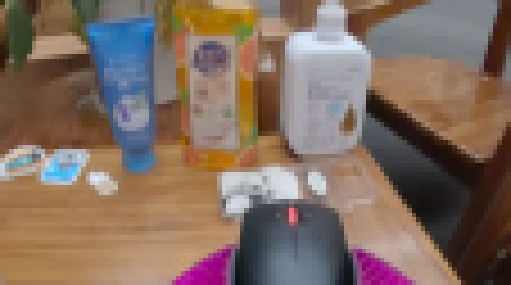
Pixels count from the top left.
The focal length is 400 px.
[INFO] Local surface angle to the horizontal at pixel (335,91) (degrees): 90
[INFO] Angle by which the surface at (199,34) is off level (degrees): 87
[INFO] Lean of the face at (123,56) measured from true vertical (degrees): 6
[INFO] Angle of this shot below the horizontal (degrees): 34
